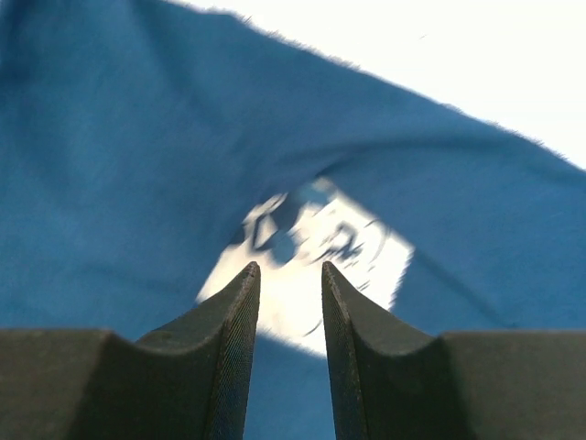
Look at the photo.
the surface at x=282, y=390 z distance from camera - 25 centimetres
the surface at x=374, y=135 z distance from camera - 24 centimetres
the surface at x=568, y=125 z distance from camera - 24 centimetres
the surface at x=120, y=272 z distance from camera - 24 centimetres
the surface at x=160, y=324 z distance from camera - 25 centimetres
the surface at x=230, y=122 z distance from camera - 24 centimetres
